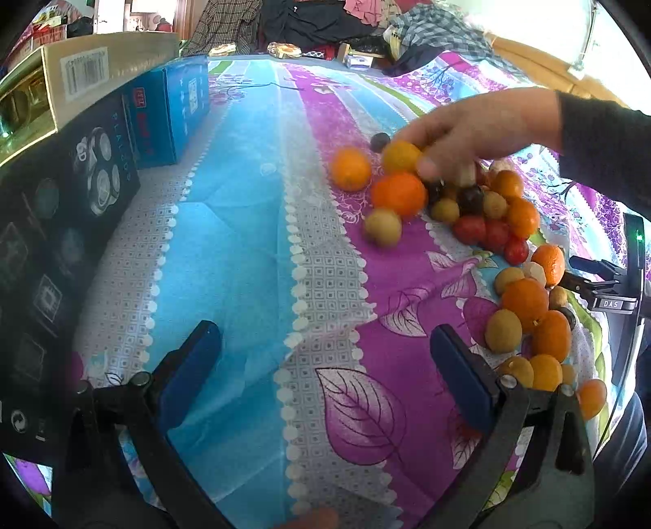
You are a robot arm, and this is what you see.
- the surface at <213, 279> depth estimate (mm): 118
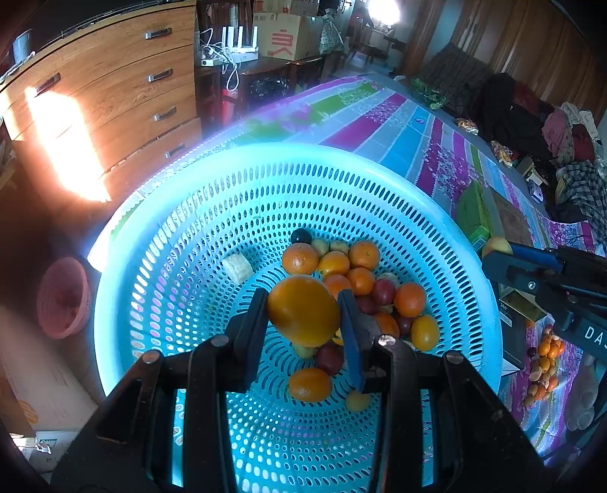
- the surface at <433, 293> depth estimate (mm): 244
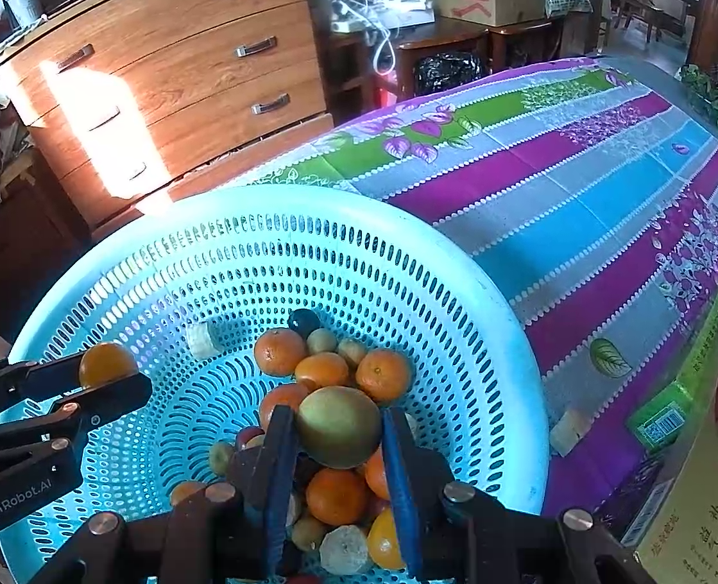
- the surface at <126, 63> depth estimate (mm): 679
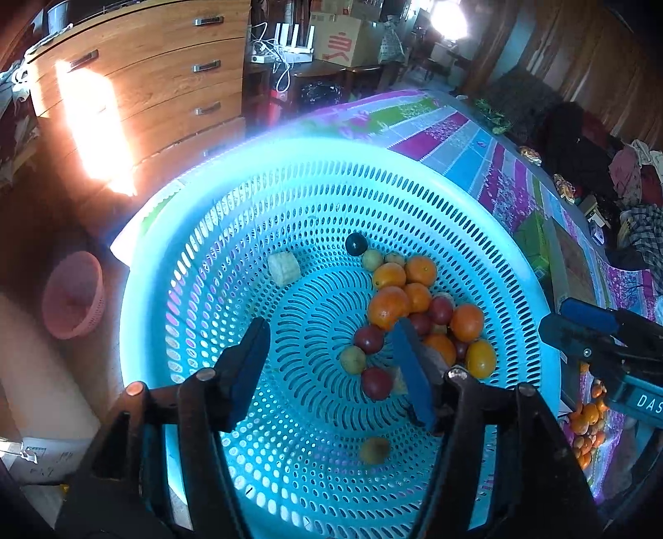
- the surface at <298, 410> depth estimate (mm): 189
